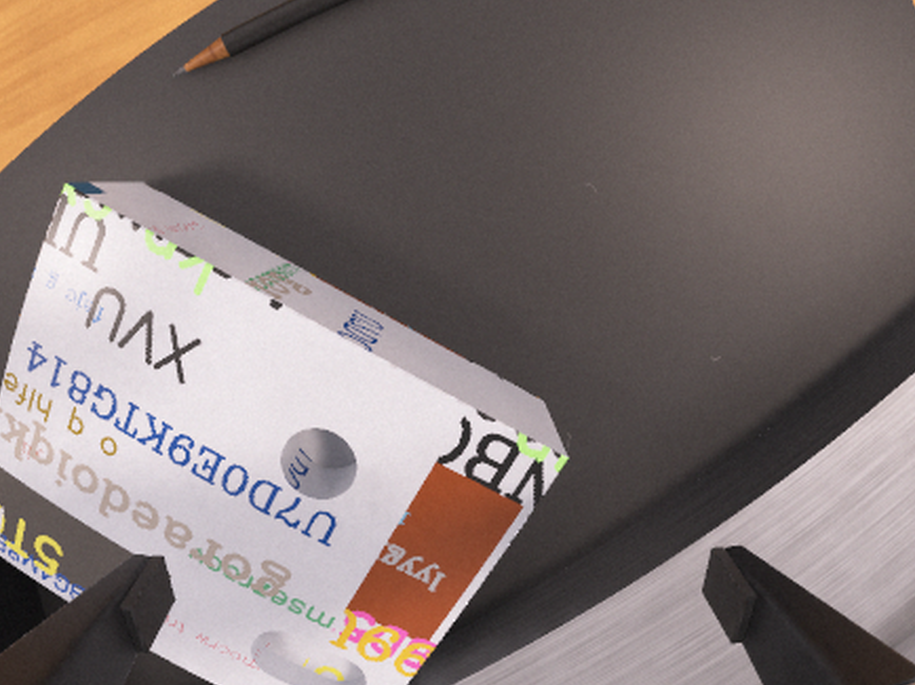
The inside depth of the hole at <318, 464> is 0.7in.
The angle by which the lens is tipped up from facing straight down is 13 degrees.
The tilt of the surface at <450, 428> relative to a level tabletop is 0 degrees.
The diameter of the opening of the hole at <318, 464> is 0.7in.
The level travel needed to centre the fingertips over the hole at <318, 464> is 1.1in.
